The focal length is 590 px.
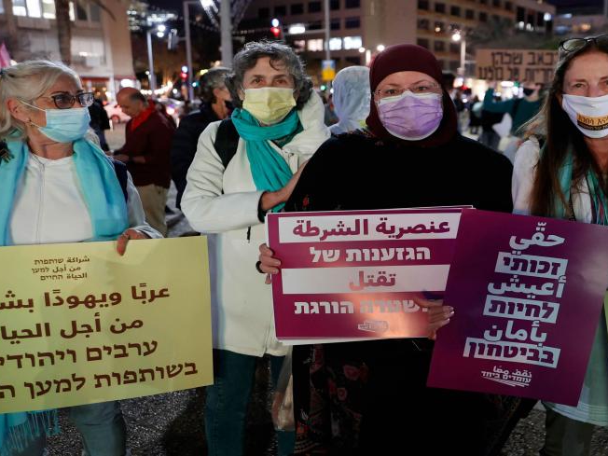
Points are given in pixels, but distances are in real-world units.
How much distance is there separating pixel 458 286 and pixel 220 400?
4.01ft

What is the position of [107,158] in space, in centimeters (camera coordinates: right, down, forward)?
(-83, -29, 251)

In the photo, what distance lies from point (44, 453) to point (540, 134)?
2413 mm

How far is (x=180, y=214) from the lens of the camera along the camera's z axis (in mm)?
9091

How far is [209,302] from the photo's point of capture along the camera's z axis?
2.32 meters

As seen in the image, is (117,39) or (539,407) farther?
(117,39)

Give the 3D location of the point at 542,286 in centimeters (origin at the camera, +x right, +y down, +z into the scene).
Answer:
(73, 18, 182)

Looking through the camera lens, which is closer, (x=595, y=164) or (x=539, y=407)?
(x=595, y=164)

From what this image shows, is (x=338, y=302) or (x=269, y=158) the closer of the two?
(x=338, y=302)

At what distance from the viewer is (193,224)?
2.36 m

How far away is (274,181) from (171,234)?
18.9 ft

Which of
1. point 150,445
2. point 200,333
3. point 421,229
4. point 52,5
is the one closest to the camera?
point 421,229

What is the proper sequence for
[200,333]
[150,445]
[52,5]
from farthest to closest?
1. [52,5]
2. [150,445]
3. [200,333]

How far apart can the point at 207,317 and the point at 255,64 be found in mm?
1074

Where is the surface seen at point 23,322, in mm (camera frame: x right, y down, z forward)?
(-1050, 353, 2221)

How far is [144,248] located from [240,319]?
0.51m

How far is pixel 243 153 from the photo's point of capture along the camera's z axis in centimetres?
244

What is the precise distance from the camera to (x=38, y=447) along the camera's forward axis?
2438 mm

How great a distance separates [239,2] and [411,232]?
14213mm

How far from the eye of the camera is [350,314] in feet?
6.50

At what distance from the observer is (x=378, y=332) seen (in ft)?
6.46

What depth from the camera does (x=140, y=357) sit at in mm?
2319

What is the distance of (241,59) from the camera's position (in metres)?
2.57
